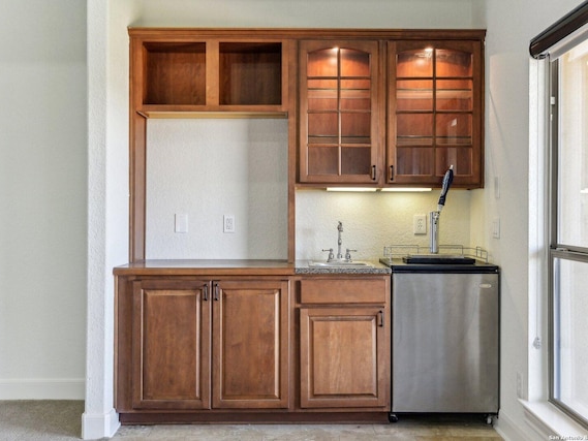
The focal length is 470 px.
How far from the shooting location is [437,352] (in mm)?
2575

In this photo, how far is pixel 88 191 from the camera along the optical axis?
2553 millimetres

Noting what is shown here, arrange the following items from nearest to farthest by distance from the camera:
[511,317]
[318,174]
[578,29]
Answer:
[578,29] < [511,317] < [318,174]

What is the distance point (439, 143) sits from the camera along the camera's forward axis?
2.85 meters

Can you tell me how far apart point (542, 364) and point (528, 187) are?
0.86 m

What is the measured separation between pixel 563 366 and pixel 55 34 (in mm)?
3496

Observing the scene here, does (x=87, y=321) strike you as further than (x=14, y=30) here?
No

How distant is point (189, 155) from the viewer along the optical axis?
3139mm

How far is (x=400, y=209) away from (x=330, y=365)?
1143 millimetres

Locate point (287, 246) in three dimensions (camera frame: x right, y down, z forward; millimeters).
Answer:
(-39, 168, 3057)

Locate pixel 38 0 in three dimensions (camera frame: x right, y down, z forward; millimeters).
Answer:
(-1641, -1417, 3078)

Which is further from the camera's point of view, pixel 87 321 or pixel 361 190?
pixel 361 190

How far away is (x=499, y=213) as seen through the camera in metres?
2.61

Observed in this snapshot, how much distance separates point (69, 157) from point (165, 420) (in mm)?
1746

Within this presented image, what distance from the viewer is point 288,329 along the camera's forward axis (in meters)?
2.60

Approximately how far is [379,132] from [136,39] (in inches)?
61.8

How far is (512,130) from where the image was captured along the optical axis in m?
2.45

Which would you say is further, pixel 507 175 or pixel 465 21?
pixel 465 21

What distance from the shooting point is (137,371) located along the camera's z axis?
2.61 m

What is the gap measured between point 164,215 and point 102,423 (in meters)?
1.28

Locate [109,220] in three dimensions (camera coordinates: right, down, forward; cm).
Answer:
(-100, 0, 259)

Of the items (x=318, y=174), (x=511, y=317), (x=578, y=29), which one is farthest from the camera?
(x=318, y=174)

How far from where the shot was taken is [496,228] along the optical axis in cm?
265
